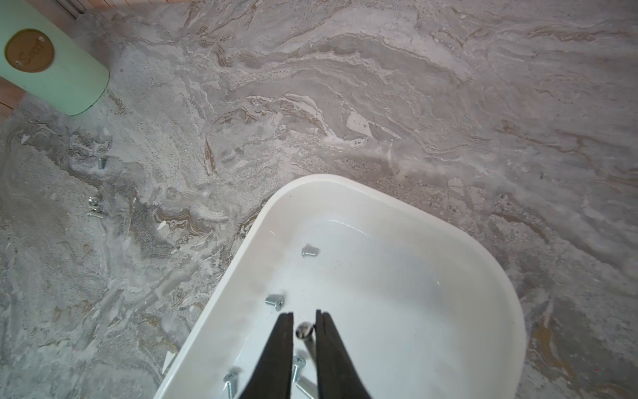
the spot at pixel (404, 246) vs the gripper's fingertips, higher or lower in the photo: higher
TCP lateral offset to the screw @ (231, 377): left: 0.066 metres
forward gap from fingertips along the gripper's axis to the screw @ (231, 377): 0.045 metres
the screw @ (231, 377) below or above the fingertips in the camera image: below
